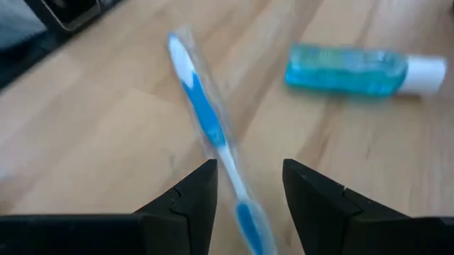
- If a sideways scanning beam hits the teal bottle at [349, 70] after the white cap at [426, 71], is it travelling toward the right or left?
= left
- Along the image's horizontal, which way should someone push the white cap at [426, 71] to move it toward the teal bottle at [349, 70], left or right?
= left
